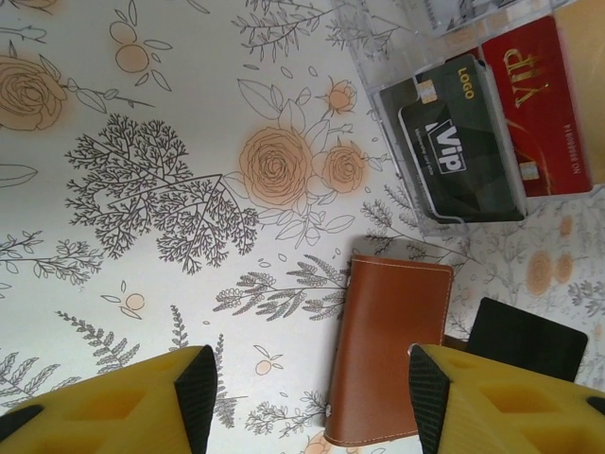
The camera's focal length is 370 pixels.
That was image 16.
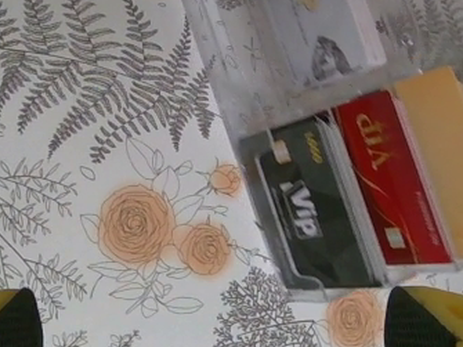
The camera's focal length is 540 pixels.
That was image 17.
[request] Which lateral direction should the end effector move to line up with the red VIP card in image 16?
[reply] right
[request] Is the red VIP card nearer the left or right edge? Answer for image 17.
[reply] right
